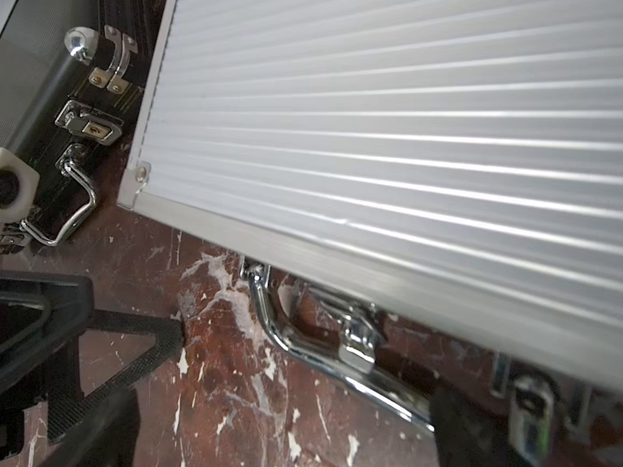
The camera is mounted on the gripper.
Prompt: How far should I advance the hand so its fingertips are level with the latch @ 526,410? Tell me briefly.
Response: The latch @ 526,410: 0.6cm.

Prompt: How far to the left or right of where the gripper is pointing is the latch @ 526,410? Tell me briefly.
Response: 7.0cm right, more or less.

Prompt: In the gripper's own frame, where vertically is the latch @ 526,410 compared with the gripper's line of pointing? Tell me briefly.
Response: Around 0.9cm down, I think.

